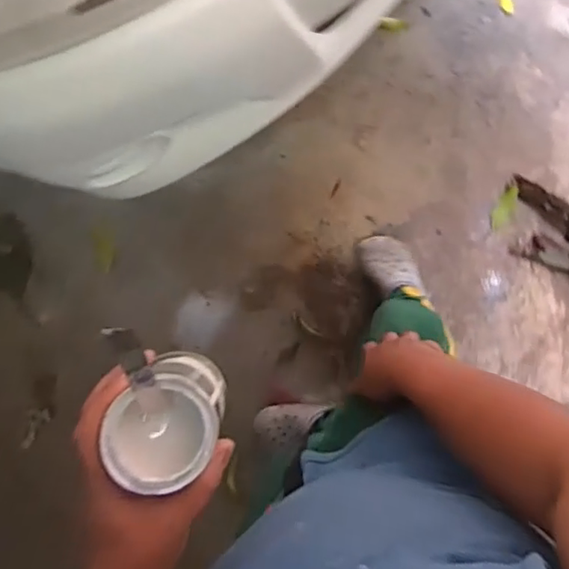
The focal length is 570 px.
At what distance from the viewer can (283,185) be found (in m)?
1.478

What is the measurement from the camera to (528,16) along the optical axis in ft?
4.661

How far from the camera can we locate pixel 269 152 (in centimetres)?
145.4

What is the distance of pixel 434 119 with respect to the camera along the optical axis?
1439mm

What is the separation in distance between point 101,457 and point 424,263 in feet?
3.789

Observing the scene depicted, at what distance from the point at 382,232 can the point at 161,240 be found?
560 millimetres

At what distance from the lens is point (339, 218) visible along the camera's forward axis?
1490 mm

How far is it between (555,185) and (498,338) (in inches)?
16.53

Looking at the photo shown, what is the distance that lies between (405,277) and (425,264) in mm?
106

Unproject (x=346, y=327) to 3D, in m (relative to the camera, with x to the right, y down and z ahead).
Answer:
(0.166, 0.091, 1.479)

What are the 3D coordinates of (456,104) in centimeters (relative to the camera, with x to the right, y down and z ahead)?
(46.6, -48.9, 142.8)

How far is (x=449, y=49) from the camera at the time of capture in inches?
55.86

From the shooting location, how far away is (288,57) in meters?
0.760

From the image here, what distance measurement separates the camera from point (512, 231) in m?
1.402

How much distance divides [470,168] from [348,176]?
329 mm

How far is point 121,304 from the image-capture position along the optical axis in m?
1.527

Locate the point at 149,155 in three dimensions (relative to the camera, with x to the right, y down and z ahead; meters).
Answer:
(-0.191, -0.196, 0.841)

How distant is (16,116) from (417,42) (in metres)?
1.127
